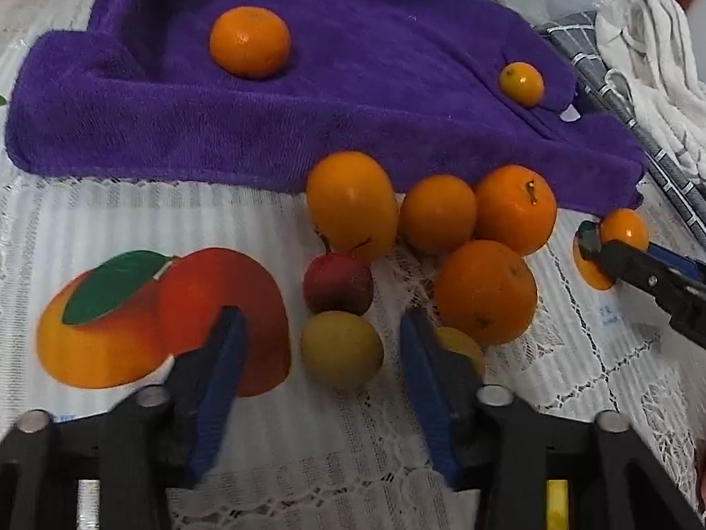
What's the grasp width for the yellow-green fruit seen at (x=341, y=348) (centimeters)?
Just about 2.5 cm.
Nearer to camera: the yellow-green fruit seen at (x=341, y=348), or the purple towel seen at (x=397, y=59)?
Should be the yellow-green fruit.
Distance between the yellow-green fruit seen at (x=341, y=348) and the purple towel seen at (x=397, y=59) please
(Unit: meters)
The distance is about 0.202 m.
